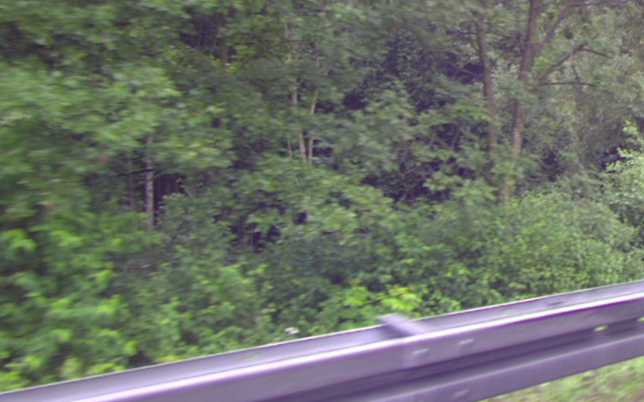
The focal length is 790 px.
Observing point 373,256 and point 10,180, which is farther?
point 373,256

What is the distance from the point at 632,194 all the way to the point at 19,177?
10.2m

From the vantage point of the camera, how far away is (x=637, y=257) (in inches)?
473

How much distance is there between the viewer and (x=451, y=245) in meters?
9.99

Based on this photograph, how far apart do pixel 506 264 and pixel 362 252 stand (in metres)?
2.17

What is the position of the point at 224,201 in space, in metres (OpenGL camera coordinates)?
(-1.01, 0.00, -8.85)

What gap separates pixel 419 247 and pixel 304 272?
1.76 m

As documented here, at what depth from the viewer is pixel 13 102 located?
648 cm

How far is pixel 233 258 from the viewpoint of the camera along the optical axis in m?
9.45

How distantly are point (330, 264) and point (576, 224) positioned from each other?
3928 millimetres

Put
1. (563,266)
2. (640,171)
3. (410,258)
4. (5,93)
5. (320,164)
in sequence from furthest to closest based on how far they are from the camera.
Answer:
(640,171) > (563,266) > (410,258) > (320,164) > (5,93)

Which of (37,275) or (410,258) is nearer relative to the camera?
(37,275)

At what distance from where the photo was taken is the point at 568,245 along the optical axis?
11.0 m

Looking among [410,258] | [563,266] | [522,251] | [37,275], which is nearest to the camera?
[37,275]

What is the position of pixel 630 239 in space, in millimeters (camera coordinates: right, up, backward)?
(5191, -660, -12769)

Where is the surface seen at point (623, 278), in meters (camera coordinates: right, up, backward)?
(4.72, -1.20, -11.90)

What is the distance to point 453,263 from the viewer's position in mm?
9749

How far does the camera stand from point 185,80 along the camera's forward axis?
29.2ft

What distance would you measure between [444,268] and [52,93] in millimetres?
4989

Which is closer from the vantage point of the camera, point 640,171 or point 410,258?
point 410,258

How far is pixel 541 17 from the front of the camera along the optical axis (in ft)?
43.6

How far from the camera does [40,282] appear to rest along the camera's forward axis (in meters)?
7.39

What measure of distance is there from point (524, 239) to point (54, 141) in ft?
18.6
